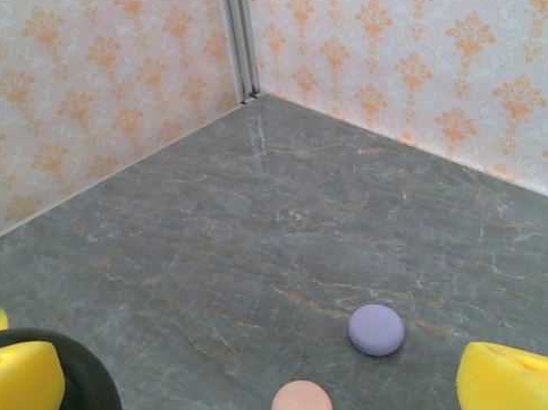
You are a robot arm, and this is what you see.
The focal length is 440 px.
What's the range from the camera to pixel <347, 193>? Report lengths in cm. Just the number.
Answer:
58.7
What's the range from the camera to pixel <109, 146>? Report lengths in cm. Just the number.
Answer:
75.8
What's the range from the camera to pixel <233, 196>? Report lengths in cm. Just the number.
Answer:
61.1
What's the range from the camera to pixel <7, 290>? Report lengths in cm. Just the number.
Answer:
52.1
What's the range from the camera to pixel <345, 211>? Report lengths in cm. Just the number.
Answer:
56.1
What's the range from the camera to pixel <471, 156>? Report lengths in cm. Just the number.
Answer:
61.7
